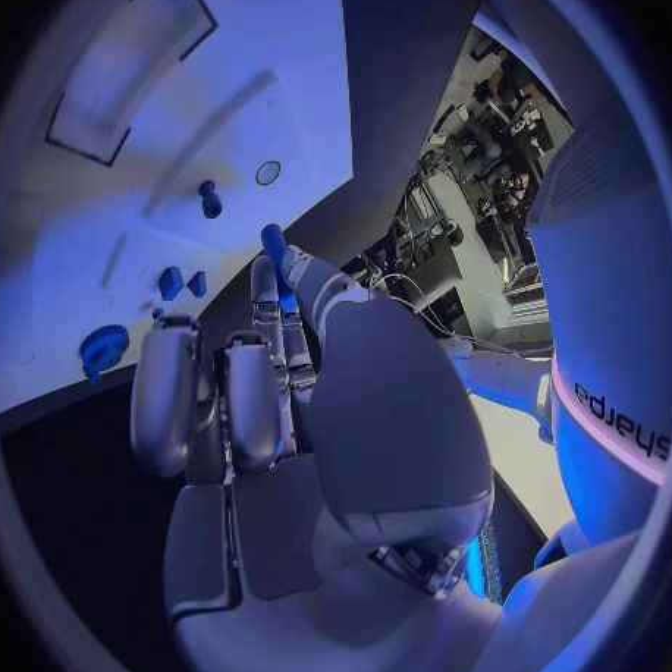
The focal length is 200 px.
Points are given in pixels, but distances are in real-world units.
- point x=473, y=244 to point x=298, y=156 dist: 349 cm
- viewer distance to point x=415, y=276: 142 cm
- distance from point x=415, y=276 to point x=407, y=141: 132 cm
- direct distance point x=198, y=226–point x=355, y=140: 17 cm
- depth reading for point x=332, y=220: 31 cm
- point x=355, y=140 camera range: 17 cm
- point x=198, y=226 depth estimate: 13 cm
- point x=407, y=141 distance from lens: 21 cm
